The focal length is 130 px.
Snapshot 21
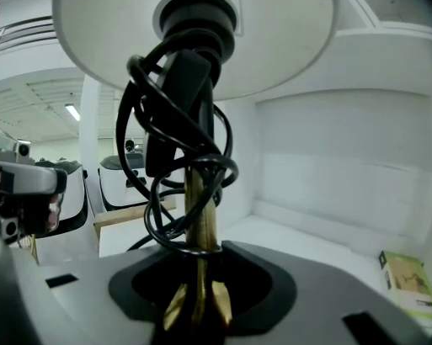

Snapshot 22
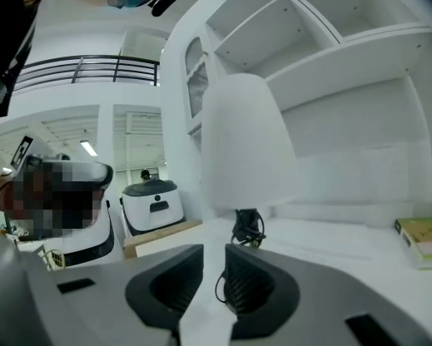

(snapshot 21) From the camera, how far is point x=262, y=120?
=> Approximately 19.5 inches.
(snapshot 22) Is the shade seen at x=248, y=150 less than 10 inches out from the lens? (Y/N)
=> Y
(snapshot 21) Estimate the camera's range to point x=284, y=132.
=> Close to 17.4 inches.
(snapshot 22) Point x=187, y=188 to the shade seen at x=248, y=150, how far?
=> Looks like 46.4 inches.
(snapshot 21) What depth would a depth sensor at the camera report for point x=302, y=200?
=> It's about 16.2 inches away.
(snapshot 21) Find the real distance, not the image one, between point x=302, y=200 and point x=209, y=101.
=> ~18.7 inches
